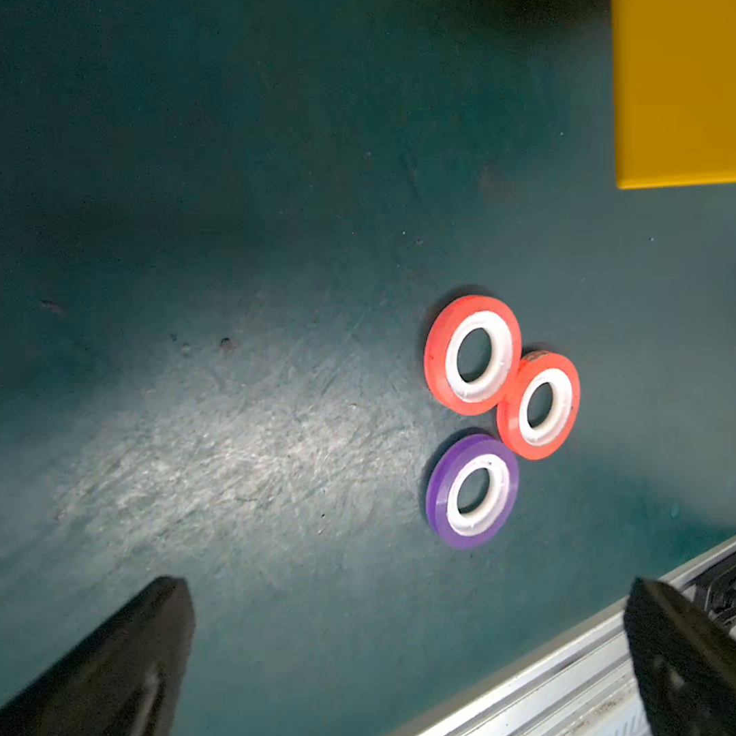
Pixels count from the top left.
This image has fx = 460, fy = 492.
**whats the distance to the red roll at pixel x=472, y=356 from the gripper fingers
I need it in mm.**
126 mm away.

